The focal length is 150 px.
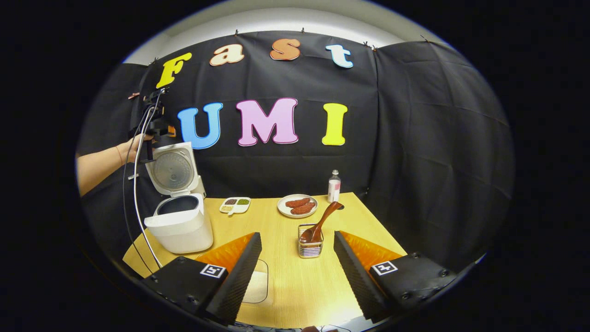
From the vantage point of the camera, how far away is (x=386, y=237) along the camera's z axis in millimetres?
425

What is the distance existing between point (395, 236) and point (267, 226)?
0.848 m

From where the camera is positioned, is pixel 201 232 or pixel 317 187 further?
pixel 317 187

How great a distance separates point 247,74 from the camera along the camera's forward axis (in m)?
0.687

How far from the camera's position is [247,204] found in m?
0.723

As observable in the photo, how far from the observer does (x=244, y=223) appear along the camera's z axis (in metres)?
0.573

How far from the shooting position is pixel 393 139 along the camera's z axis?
31.80 inches

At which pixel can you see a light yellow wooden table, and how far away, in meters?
(286, 276), 0.310 meters

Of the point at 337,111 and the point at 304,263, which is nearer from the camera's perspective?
the point at 304,263

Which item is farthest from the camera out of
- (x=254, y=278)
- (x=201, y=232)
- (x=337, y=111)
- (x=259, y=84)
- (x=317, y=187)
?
(x=317, y=187)

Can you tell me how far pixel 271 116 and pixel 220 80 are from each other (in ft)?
1.490

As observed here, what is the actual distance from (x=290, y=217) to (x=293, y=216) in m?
0.020

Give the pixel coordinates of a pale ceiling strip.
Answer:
(286, 20)

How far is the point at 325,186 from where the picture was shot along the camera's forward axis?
957mm

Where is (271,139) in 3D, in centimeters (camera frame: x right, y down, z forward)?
(-14.3, -19.4, 83.5)

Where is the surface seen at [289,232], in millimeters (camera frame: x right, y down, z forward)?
(-26, 275, 520)

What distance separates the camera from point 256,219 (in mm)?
605

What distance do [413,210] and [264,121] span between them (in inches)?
42.68

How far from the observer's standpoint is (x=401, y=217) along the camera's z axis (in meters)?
0.723
